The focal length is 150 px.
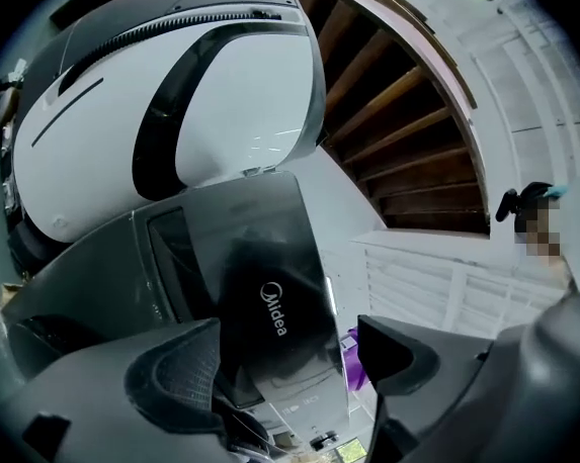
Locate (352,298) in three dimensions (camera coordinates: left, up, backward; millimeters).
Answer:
(-1435, -1522, -3147)

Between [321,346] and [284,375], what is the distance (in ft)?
0.143

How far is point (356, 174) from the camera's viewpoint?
1.623 meters

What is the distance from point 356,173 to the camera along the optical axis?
5.288 feet

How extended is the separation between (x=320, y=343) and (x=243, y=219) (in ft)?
0.411

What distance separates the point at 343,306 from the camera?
3.613m

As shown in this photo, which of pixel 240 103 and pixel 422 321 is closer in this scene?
pixel 240 103

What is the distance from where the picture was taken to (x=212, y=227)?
0.101m

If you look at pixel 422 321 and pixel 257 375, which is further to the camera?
pixel 422 321

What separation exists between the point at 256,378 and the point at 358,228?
6.278ft

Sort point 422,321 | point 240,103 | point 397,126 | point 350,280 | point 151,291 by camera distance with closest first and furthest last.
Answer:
point 151,291 → point 240,103 → point 397,126 → point 422,321 → point 350,280

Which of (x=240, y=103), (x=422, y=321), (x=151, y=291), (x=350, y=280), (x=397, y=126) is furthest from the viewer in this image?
(x=350, y=280)

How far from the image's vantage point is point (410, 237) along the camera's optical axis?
141.8 cm

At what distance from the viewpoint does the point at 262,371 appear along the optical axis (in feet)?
0.328

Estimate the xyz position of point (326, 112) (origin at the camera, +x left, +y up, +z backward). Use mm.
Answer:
(-338, 1126, -1240)

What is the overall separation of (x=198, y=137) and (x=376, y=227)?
2.077 meters

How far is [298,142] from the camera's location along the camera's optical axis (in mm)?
356

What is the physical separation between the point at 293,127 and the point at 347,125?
119.6 centimetres

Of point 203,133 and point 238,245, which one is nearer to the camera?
point 238,245

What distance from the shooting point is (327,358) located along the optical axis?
11.7 centimetres

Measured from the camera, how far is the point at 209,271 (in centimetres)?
9.8

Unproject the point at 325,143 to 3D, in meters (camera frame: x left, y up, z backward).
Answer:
(-0.368, 0.935, -1.483)

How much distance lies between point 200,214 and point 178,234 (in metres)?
0.022
